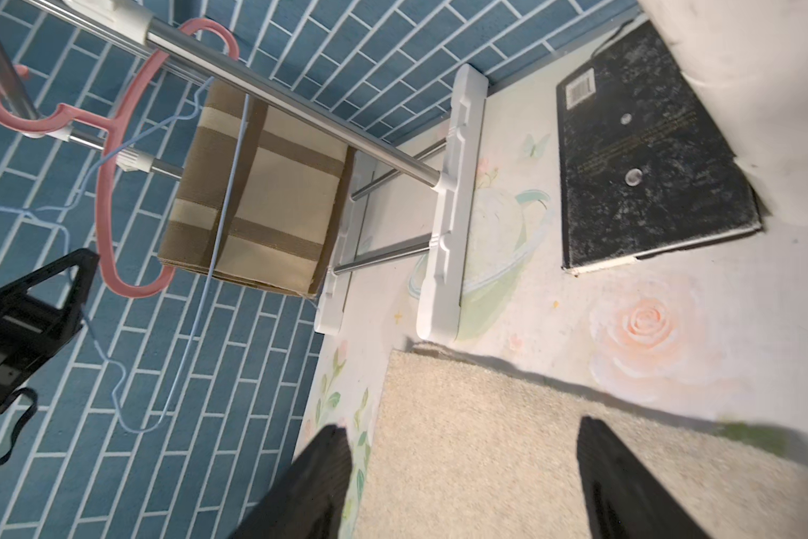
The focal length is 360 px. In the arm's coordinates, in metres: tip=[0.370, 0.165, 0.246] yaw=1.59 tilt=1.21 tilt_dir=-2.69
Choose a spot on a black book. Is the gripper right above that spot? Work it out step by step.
Black book: pixel (657, 190)
Spot straight below the gripper: (728, 457)
Error right in the picture: about 0.013 m (measured in the arm's xy plane; from this camera angle, the point appears left of the landing spot)
Error up in the picture: about 0.177 m
Picture right, in the arm's axes = (cos(yaw), sin(yaw)) = (cos(1.59), sin(1.59)) = (-0.019, 1.000)
Picture up, in the arm's axes = (-sin(yaw), cos(yaw)) = (-1.000, -0.019)
Move = error right * picture right + error up * picture up = 0.013 * (-0.019, 1.000) + 0.177 * (-1.000, -0.019) = (-0.177, 0.010) m
Goal = tip + move = (0.370, 0.165) + (-0.177, 0.010) = (0.193, 0.175) m
Distance to move = sqrt((-0.177)^2 + 0.010^2) = 0.177 m
Lined up (within 0.02 m)? 0.177 >= 0.02, so no
